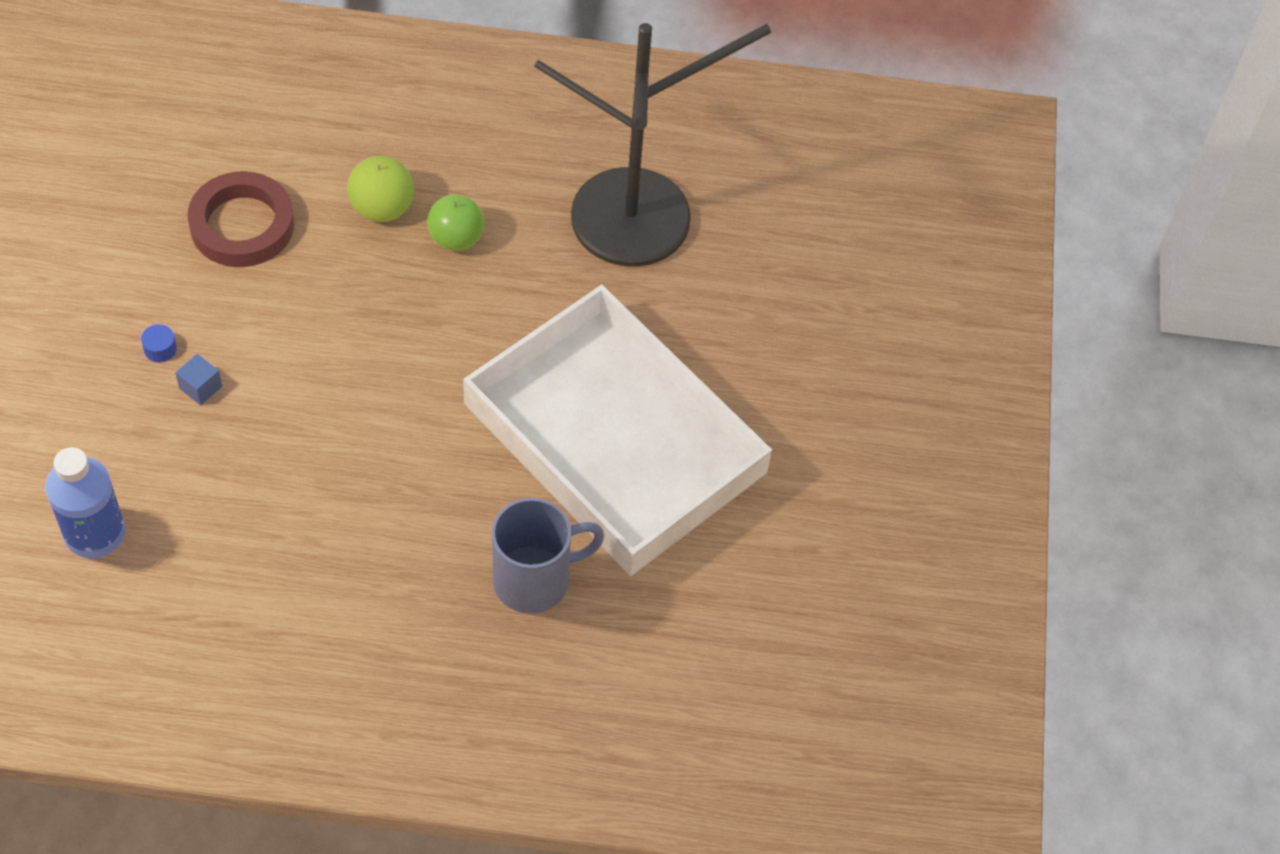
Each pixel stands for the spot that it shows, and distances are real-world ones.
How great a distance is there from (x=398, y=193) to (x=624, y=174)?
0.845ft

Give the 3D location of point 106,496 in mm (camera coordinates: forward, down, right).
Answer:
(2044, 67, -512)

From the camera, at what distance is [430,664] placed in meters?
2.07

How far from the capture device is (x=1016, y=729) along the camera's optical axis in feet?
6.78

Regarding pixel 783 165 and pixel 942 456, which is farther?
pixel 783 165

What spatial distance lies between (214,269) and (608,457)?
0.48 meters

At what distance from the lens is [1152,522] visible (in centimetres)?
317.5

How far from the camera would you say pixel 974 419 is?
2.25 m

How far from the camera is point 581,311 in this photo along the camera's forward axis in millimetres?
2258

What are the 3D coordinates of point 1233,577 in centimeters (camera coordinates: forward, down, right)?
(313.3, 22.1, 87.2)

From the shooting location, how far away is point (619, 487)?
85.85 inches

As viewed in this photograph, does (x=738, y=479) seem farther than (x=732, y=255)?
No

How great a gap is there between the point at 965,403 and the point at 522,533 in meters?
0.50

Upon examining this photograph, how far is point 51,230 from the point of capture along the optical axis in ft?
7.60

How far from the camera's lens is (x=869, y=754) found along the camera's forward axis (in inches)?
80.48

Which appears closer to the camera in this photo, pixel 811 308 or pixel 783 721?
pixel 783 721

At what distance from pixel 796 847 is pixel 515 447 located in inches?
19.65

